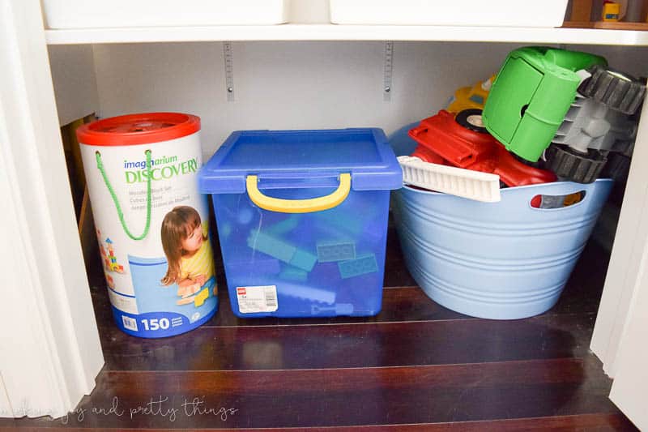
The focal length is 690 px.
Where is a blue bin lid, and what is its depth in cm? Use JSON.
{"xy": [302, 159], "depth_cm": 118.7}
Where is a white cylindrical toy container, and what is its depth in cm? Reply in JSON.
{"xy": [151, 221], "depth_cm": 110.1}
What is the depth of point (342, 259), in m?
1.172
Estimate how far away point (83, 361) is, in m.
1.039
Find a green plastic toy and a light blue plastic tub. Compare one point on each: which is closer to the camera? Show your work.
Green plastic toy: at (534, 96), depth ≈ 103.7 cm
Light blue plastic tub: at (495, 245), depth ≈ 115.3 cm
Comparison: 103.7 < 115.3
Answer: green plastic toy
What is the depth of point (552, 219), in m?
1.127
